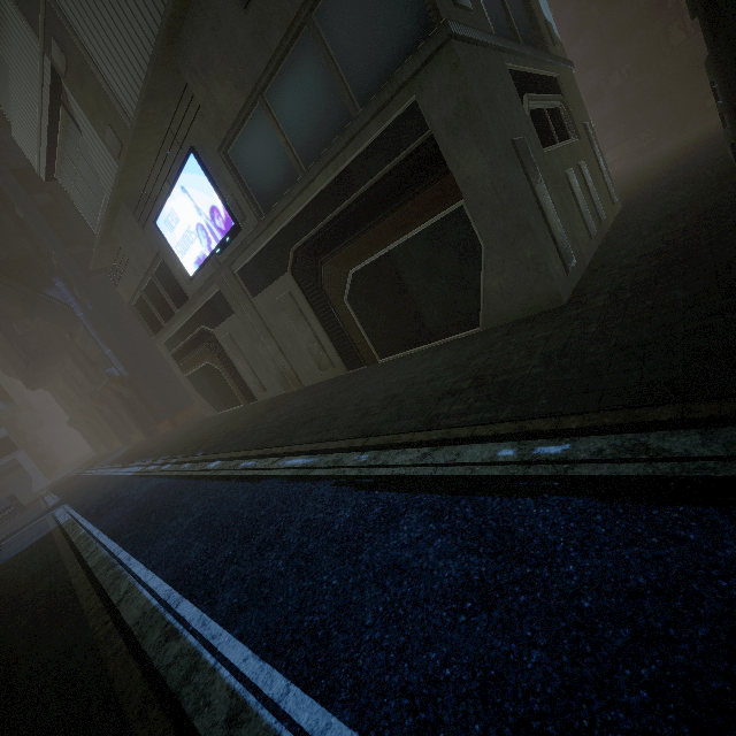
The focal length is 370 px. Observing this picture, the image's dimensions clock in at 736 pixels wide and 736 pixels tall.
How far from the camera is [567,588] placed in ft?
9.30

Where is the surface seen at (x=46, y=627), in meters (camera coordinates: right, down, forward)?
(-6.41, 5.17, 7.34)

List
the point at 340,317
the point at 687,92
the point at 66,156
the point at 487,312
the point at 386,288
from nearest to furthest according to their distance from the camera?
the point at 487,312 < the point at 386,288 < the point at 340,317 < the point at 66,156 < the point at 687,92

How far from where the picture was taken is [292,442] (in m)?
9.89

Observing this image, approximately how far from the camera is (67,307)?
3000cm

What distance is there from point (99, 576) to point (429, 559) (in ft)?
28.6

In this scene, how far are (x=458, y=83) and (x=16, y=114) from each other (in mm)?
25682

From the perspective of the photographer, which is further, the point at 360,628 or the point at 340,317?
the point at 340,317

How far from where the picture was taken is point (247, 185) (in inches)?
507

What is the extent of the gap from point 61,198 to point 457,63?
3364 cm

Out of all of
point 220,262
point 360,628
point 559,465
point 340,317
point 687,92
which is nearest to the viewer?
point 360,628

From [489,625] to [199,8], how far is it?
50.2 ft

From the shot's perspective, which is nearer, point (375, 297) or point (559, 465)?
point (559, 465)

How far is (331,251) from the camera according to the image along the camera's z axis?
11.9 m

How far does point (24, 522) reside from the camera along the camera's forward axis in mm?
25750

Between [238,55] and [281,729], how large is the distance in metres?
14.1

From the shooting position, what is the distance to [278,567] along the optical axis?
5.07 meters

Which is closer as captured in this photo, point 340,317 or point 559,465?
point 559,465

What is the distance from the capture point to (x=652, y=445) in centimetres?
365

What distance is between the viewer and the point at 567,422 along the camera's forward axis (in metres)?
4.63

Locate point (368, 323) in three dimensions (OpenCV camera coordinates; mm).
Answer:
(20, -1510, 12555)

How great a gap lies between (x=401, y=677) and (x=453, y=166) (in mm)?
9206

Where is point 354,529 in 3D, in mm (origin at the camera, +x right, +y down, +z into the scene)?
(-178, 2173, 4949)
